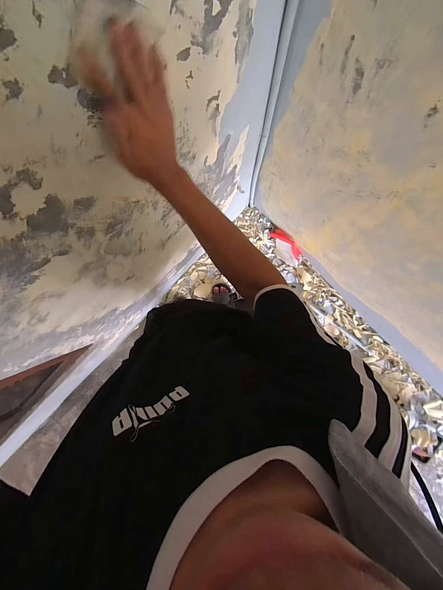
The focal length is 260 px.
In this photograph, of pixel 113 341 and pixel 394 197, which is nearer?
pixel 394 197

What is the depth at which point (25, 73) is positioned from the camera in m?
0.221

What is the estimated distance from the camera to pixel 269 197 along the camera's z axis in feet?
3.604

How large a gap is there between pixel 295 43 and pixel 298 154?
0.268m

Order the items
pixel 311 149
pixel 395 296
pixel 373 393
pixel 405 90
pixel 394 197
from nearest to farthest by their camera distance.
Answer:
pixel 373 393
pixel 405 90
pixel 394 197
pixel 311 149
pixel 395 296

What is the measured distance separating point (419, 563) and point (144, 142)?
0.431 meters

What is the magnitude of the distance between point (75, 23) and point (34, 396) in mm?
1337

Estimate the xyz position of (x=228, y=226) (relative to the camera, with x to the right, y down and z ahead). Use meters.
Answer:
(0.012, -0.111, 0.427)

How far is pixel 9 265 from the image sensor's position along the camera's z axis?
1.230 ft

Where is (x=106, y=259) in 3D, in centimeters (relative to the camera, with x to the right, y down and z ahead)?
(-25.8, -8.0, 59.1)

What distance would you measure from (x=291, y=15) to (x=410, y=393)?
1652 mm

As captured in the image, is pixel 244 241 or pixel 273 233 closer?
pixel 244 241

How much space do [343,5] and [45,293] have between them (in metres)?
0.653

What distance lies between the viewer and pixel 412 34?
1.062 feet

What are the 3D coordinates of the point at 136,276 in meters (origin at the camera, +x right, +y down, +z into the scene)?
(-0.277, -0.060, 0.858)

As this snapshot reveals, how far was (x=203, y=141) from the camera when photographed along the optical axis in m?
0.534

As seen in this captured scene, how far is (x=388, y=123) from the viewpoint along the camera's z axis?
441mm

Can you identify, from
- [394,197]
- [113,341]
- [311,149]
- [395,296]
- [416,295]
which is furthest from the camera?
[113,341]

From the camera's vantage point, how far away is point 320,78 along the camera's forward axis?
47.1 centimetres

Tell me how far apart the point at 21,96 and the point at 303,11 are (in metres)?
0.428

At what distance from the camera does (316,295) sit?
56.61 inches

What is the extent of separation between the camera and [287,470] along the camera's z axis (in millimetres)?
188

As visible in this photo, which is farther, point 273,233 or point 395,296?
point 273,233
